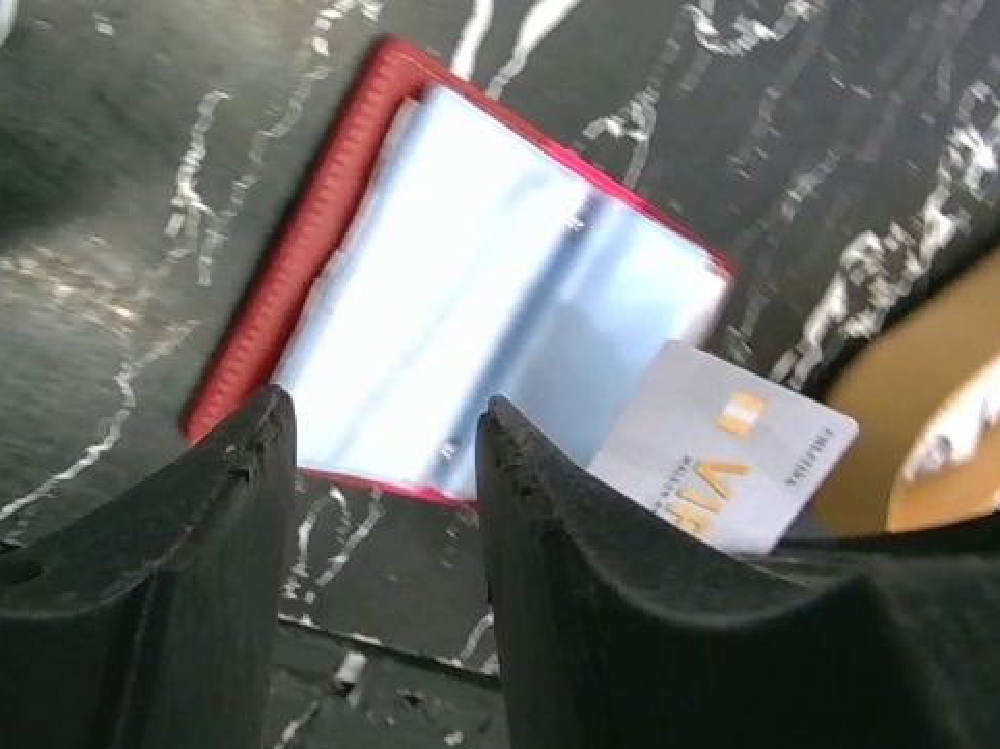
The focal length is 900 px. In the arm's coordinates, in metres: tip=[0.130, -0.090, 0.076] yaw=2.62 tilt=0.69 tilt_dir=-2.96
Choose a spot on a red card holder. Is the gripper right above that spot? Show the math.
Red card holder: at (401, 69)
Where the gripper would land: (227, 279)
Gap right in the image ~ 0.043 m
Gap up in the image ~ 0.042 m
Image right, in the arm's axes = (cos(yaw), sin(yaw)) = (cos(2.62), sin(2.62)) = (-0.867, 0.498)
Image up, in the arm's axes = (-sin(yaw), cos(yaw)) = (-0.498, -0.867)
Move = gap right * image right + gap up * image up = 0.043 * (-0.867, 0.498) + 0.042 * (-0.498, -0.867) = (-0.058, -0.015) m
New position = tip + move = (0.130, -0.090) + (-0.058, -0.015) = (0.072, -0.105) m
Distance to move = sqrt((-0.058)**2 + (-0.015)**2) = 0.060 m
Lined up (within 0.02 m)? 0.060 >= 0.02, so no
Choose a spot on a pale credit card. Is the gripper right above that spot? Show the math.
Pale credit card: at (725, 445)
Where the gripper would land: (227, 279)
Gap right in the image ~ 0.105 m
Gap up in the image ~ -0.048 m
Image right, in the arm's axes = (cos(yaw), sin(yaw)) = (cos(2.62), sin(2.62)) = (-0.867, 0.498)
Image up, in the arm's axes = (-sin(yaw), cos(yaw)) = (-0.498, -0.867)
Move = gap right * image right + gap up * image up = 0.105 * (-0.867, 0.498) + (-0.048) * (-0.498, -0.867) = (-0.067, 0.094) m
New position = tip + move = (0.130, -0.090) + (-0.067, 0.094) = (0.063, 0.004) m
Distance to move = sqrt((-0.067)**2 + 0.094**2) = 0.115 m
Lined up (within 0.02 m)? 0.115 >= 0.02, so no
